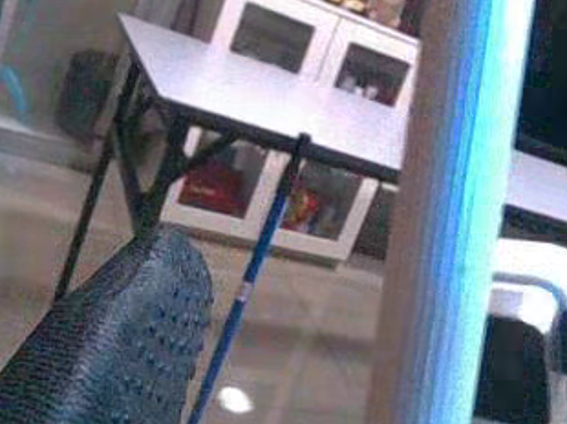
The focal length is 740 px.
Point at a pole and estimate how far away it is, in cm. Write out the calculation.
Position in the image: (450, 225)
Opposite edges: (398, 198), (501, 214)
Span in pixels = sqrt((501 - 398)^2 + (214 - 198)^2) = 104 px
True span: about 1.2 cm
Distance = focal length * true span / span in pixels = 740 * 1.2 / 104 = 8.5 cm
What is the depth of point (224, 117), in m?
1.04
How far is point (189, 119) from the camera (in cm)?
103.4
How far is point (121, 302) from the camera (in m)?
0.08
